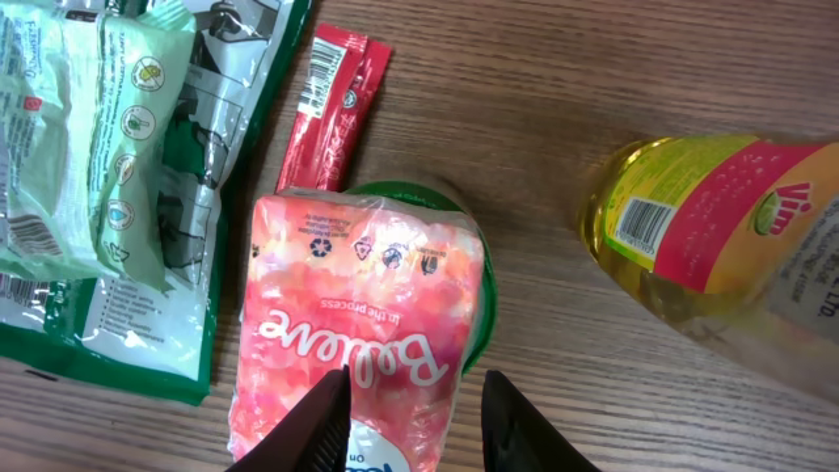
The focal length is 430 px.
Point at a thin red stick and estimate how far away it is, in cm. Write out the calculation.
Location: (333, 112)
Edge pixels: (298, 106), (364, 123)
Size in pixels = √((364 − 298)² + (123 − 106)²) = 68 px
True size ≈ 3.0 cm
Depth = focal length × true size ÷ size in pixels = 430 × 3.0 ÷ 68 = 19.0 cm
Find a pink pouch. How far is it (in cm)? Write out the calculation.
Location: (354, 327)
Edge pixels: (243, 319), (471, 346)
Size in pixels = √((471 − 243)² + (346 − 319)²) = 230 px
True size ≈ 5.4 cm
Depth = focal length × true size ÷ size in pixels = 430 × 5.4 ÷ 230 = 10.1 cm
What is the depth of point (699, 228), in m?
0.109
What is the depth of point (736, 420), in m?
0.211
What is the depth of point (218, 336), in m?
0.224
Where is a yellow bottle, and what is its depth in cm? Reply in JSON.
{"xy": [715, 224], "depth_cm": 10.4}
